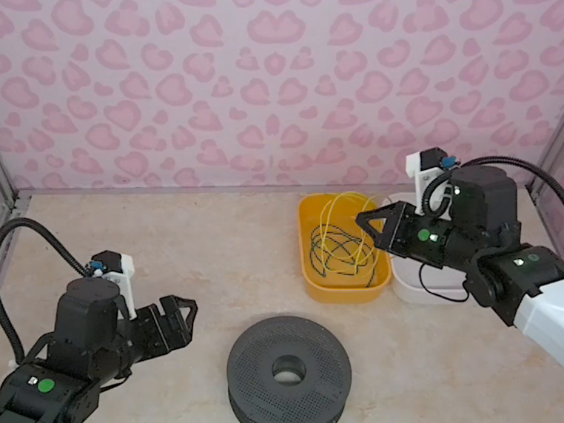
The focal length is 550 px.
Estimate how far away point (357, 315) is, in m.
1.030
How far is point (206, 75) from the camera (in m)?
1.053
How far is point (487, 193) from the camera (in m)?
0.586
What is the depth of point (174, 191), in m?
1.258
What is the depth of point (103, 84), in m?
1.064
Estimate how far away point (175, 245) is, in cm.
114.1
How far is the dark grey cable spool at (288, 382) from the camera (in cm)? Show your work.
Edge pixels: (224, 382), (353, 382)
Actual size: about 20.3 cm
Size in the image = 353 - 224 = 129 px
Depth = focal length * actual size / size in the image = 550 * 20.3 / 129 = 86.6 cm
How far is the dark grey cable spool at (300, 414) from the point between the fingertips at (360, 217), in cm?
31.1
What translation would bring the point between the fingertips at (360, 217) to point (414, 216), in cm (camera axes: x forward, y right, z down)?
-9.1, 5.0, 0.2
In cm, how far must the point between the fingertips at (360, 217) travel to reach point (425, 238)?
13.1
